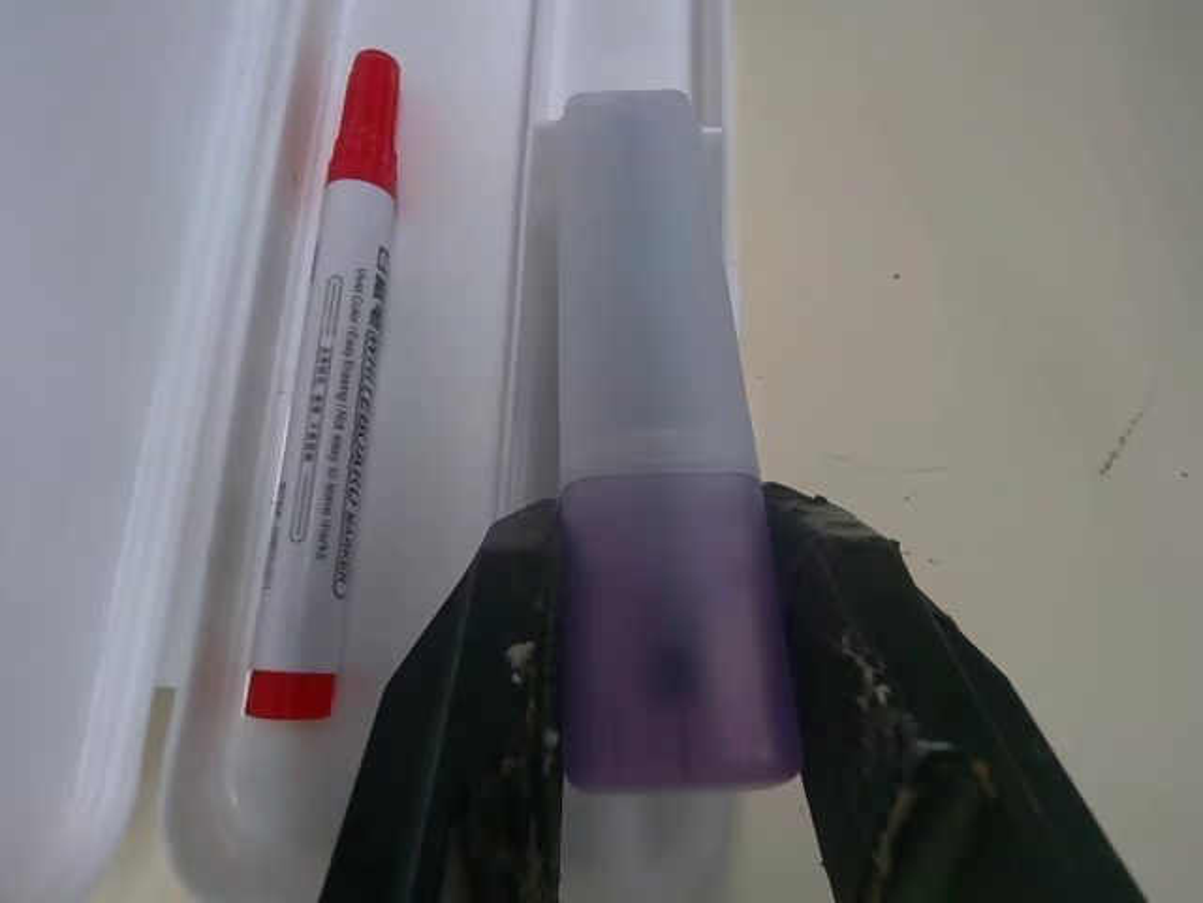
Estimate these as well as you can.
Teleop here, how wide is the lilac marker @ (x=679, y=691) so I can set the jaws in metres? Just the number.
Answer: 0.025
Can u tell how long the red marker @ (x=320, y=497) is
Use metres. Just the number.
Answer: 0.126
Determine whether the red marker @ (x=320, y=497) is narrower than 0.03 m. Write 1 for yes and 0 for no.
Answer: 1
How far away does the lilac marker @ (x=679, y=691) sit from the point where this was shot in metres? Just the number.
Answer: 0.078
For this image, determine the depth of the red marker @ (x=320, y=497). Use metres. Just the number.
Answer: 0.126
